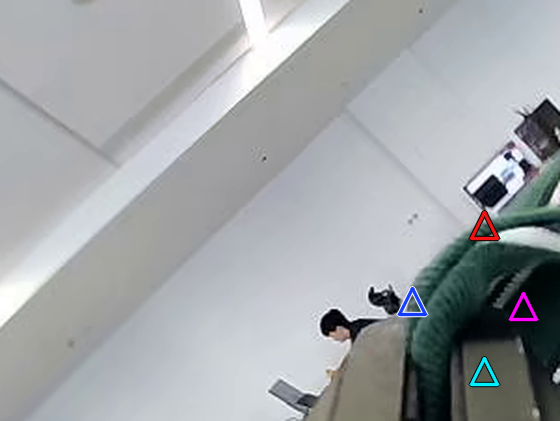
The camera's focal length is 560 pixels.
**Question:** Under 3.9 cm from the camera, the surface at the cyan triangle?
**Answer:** No.

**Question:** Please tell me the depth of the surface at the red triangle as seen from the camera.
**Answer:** 7.7 cm.

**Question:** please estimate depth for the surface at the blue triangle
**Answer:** 7.4 cm.

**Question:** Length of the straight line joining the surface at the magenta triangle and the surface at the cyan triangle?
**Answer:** 2.9 cm.

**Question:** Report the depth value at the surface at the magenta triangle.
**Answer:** 8.9 cm.

